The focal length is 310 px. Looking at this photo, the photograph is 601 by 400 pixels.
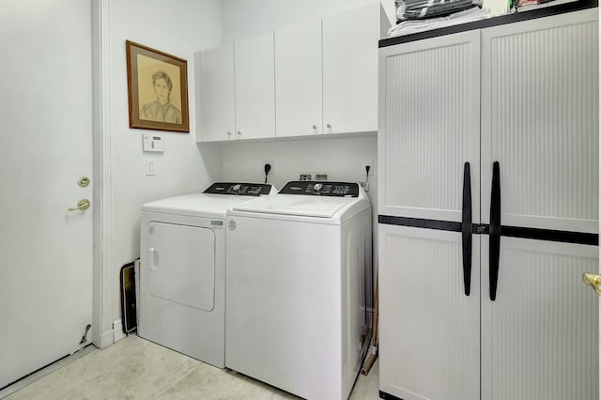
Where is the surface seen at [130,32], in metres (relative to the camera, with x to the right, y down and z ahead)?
(-1.16, -1.15, 2.15)

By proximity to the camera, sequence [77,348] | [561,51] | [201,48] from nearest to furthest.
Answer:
[561,51], [77,348], [201,48]

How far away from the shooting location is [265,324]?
5.56 ft

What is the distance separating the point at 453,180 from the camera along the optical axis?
1.38 metres

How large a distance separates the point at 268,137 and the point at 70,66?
128 centimetres

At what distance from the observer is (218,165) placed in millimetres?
2908

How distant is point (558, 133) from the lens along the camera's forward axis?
1.19m

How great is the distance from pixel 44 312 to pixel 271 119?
6.10 ft

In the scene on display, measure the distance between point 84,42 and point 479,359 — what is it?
9.16 ft

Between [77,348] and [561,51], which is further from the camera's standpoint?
[77,348]

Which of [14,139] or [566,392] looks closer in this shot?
[566,392]

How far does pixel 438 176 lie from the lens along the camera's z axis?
1413mm

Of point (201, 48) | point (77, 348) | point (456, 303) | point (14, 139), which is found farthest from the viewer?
point (201, 48)

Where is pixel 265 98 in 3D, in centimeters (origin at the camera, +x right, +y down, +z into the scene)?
(-26, -75, 230)

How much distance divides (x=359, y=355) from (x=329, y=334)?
1.44 feet

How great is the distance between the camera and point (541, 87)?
3.97 ft

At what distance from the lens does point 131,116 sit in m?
2.16

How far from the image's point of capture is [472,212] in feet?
4.42

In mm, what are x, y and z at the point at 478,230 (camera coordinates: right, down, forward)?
(764, 131, 1343)

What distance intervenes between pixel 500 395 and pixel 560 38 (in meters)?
1.46

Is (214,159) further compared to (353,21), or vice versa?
(214,159)

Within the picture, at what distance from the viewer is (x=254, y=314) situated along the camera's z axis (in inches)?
67.9

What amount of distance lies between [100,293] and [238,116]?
1559 mm
